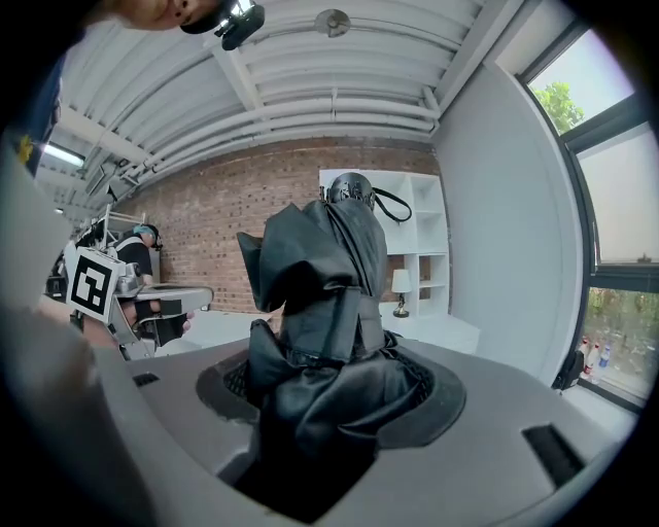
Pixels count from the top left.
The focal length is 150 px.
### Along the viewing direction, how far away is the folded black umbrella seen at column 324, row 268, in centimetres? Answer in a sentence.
Measured from the camera, the folded black umbrella seen at column 324, row 268 is 7.8 cm away.

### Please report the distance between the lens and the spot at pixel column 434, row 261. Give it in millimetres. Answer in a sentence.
The estimated depth of the spot at pixel column 434, row 261 from the camera is 1207 mm.

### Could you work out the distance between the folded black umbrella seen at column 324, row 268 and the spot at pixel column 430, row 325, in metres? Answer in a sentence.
In the real scene, the folded black umbrella seen at column 324, row 268 and the spot at pixel column 430, row 325 are separated by 1.195 m, point to point.

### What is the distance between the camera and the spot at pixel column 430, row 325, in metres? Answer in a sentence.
The camera sees the spot at pixel column 430, row 325 at a depth of 0.925 m.

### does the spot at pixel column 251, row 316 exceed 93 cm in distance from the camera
Yes

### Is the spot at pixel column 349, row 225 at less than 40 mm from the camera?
No

